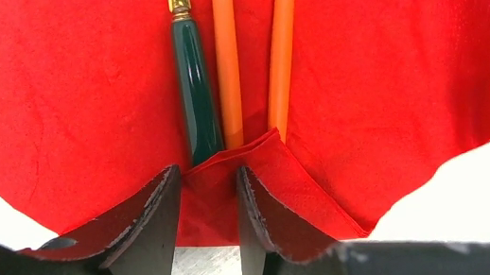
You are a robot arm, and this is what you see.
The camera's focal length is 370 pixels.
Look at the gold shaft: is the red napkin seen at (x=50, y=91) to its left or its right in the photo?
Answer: left
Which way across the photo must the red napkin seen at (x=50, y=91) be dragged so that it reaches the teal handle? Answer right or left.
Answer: right
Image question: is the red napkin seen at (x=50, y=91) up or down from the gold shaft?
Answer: down
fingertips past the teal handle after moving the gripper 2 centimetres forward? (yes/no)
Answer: yes
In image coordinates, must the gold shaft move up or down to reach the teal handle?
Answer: down
